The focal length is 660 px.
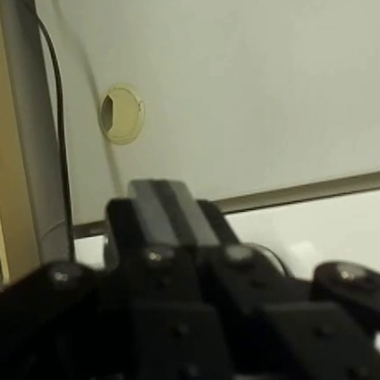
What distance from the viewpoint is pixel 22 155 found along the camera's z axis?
744mm

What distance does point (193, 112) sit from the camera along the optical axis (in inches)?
27.33

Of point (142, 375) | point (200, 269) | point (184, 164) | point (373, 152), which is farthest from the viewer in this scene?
point (184, 164)

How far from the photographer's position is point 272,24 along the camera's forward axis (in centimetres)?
64.1

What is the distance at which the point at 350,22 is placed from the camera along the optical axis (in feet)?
1.972

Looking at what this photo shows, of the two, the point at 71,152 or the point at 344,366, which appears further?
the point at 71,152

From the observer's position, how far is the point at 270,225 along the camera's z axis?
0.494 meters

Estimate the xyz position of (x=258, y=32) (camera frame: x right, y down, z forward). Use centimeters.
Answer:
(6.3, -15.0, 64.8)

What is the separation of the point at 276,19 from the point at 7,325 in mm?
576

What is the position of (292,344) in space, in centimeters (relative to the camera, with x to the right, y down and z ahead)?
(1.4, 2.3, 10.5)

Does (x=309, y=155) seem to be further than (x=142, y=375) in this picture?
Yes

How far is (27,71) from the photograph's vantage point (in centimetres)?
80.7

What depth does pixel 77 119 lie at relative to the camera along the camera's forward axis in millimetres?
794

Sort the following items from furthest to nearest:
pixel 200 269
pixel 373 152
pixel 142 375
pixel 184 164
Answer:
1. pixel 184 164
2. pixel 373 152
3. pixel 200 269
4. pixel 142 375

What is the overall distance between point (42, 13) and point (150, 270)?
2.489 ft

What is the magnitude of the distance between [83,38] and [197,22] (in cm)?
16.3

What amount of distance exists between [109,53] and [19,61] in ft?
0.409

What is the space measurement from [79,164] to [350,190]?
327 mm

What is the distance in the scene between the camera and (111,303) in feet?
0.403

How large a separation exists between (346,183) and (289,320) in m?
0.514

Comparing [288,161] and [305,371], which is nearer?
[305,371]

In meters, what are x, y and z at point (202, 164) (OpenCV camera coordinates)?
(0.011, -0.027, 0.692)

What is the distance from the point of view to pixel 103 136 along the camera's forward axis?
0.769m
